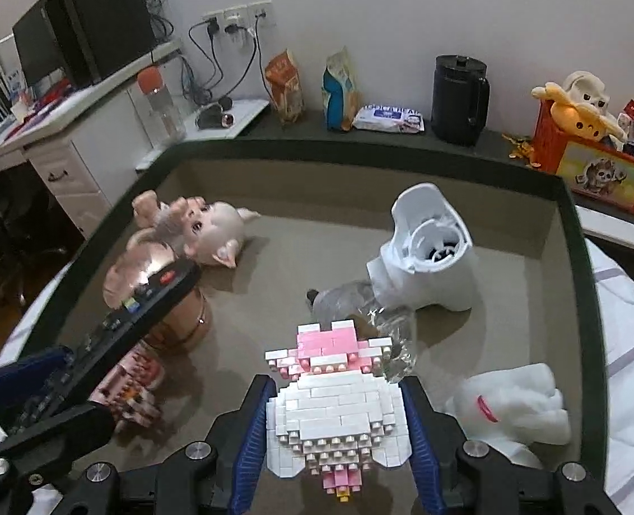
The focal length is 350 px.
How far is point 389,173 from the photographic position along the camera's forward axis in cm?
21.0

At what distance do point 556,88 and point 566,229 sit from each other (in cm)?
66.4

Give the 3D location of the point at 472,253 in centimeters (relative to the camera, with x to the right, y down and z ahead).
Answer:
(6.8, -0.3, 14.2)

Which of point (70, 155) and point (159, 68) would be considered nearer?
point (70, 155)

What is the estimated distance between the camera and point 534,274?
18.5cm

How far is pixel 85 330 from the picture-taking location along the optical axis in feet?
0.605

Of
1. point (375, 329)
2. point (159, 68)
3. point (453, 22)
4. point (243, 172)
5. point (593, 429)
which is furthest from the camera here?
point (159, 68)

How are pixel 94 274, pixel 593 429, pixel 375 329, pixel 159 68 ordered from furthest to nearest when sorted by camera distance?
pixel 159 68 → pixel 94 274 → pixel 375 329 → pixel 593 429

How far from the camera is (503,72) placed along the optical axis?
0.747m

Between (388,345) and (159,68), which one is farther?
(159,68)

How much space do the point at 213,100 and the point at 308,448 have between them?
1.260 metres

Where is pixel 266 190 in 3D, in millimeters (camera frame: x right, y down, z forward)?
(-37, -50, 250)

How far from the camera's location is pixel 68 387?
0.092 m

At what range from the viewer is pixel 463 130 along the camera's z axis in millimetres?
793

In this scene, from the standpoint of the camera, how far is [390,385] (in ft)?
0.327

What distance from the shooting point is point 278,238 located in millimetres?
233

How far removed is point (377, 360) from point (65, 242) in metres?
1.900

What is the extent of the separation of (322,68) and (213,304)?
952mm

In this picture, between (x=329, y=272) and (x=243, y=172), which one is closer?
(x=329, y=272)

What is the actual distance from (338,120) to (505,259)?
79.7cm

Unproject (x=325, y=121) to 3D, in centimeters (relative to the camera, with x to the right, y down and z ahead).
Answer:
(2.2, -40.9, 97.7)

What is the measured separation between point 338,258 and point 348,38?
888mm

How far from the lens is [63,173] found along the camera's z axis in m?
0.799
